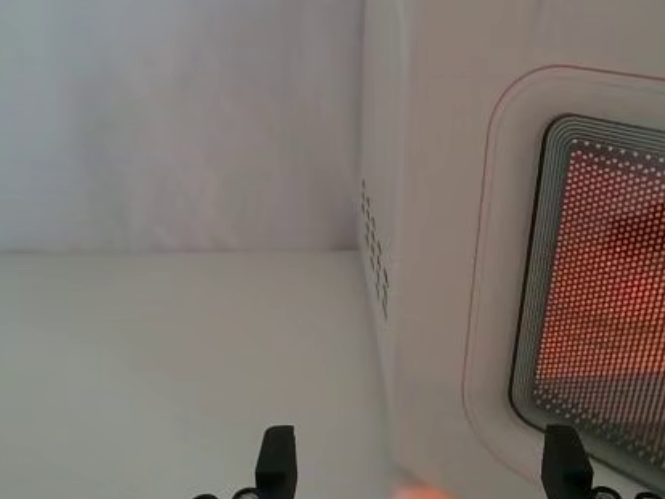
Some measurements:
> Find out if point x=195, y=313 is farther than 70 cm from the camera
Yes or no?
no
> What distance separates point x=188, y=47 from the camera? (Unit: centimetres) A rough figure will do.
50 cm
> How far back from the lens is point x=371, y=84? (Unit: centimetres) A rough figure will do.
44 cm
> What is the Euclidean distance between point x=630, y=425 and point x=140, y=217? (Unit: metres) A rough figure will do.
0.43 m
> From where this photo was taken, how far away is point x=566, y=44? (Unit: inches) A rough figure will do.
9 in
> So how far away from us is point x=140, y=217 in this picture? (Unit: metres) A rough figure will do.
0.56 m
